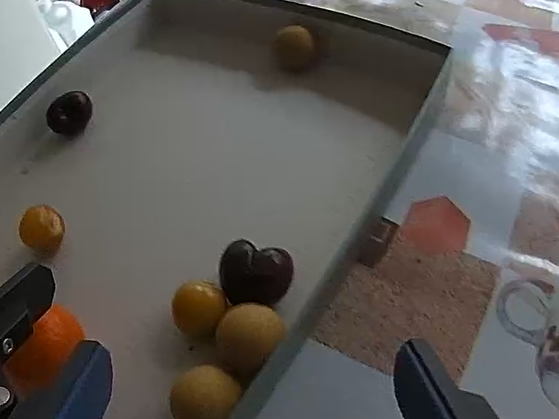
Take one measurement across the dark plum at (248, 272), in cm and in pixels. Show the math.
Real size ≈ 2.8 cm
Endpoints: (218, 271), (293, 274)
Size in the image = √((293 − 218)² + (274 − 271)²) = 75 px
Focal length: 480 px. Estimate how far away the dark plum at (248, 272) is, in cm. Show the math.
Distance from the camera = focal length × real size / size in the image = 480 × 2.8 / 75 = 17.9 cm
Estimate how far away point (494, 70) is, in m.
0.25
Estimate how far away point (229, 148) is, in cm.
24.2
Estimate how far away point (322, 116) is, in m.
0.24
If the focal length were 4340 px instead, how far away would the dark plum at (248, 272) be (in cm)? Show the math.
Distance from the camera = focal length × real size / size in the image = 4340 × 2.8 / 75 = 162.0 cm
